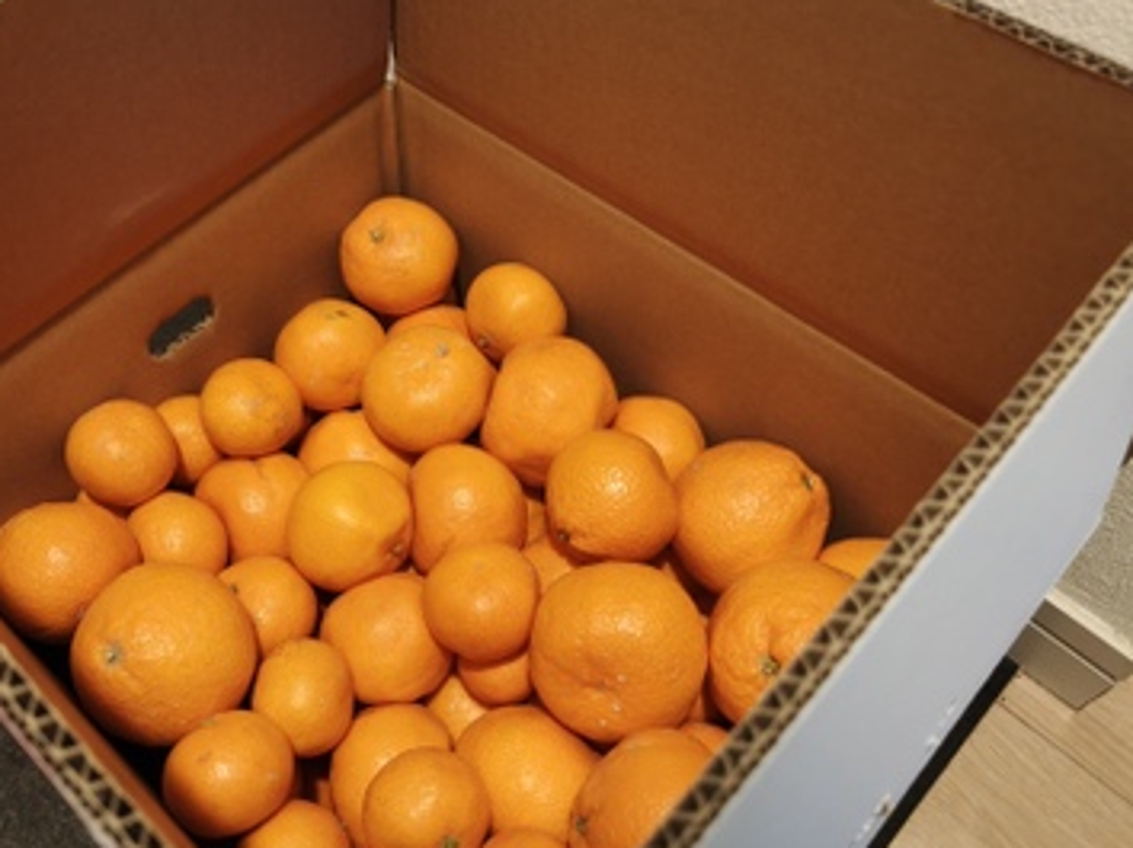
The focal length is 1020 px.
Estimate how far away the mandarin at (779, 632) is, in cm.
43.8
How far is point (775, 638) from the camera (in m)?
0.406
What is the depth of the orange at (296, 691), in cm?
46.2
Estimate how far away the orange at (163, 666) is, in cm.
45.3
